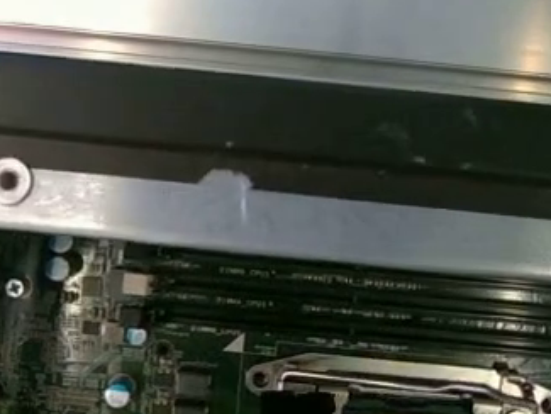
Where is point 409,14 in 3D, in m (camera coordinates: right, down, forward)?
(0.049, -0.071, 0.246)

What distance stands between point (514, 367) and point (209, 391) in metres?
0.099

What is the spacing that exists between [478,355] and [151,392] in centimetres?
10.6

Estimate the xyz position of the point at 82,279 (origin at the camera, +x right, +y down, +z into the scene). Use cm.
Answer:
(-6.3, 2.3, 21.8)

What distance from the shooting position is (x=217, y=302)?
0.219 metres

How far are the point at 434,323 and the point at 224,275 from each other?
6.9cm

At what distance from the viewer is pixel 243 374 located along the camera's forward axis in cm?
22.1

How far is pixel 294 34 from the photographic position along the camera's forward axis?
0.245 meters

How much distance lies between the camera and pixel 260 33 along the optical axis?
24.4cm

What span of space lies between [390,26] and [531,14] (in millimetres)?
52

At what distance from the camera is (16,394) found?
0.219 meters

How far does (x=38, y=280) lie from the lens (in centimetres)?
21.8

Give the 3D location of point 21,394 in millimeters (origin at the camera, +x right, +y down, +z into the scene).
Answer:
(-83, 61, 219)

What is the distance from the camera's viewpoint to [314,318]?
22.0 cm

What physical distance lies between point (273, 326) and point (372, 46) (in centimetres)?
10.7

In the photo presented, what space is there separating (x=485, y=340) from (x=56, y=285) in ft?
0.458

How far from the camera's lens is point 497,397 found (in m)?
0.220

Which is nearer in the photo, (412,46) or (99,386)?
(99,386)

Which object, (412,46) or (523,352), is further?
(412,46)

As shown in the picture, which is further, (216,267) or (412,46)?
(412,46)

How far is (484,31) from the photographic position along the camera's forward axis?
0.247 m
